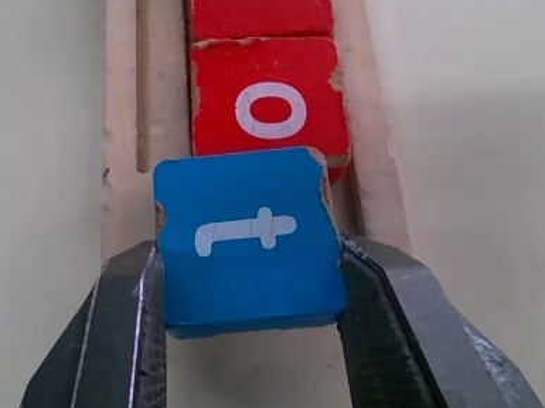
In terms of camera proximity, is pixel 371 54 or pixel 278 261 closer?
pixel 278 261

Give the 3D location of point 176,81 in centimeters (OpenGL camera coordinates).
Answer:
(-2.1, 2.7, -12.1)

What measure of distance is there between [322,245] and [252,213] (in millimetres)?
13

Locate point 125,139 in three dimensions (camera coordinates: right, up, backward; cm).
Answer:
(-3.1, 1.3, -11.4)

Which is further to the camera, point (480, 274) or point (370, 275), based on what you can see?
point (480, 274)

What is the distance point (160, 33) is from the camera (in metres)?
0.12

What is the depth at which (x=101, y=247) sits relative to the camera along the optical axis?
0.11 meters

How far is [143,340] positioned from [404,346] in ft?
0.10

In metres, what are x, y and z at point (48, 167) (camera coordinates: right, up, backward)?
(-0.047, 0.008, -0.114)

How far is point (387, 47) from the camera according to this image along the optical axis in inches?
5.42

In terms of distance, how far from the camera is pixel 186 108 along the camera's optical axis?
0.12m

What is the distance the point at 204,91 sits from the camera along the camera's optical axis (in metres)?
0.12

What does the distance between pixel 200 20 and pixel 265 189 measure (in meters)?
0.05

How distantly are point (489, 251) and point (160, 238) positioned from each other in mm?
68

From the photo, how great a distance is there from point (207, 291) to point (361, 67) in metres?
0.07

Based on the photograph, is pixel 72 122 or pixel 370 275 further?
pixel 72 122

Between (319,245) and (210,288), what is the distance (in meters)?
0.02

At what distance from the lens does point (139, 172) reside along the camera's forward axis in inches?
4.40

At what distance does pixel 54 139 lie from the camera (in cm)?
11.6

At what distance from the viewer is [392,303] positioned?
0.07 meters

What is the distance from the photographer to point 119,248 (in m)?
0.11
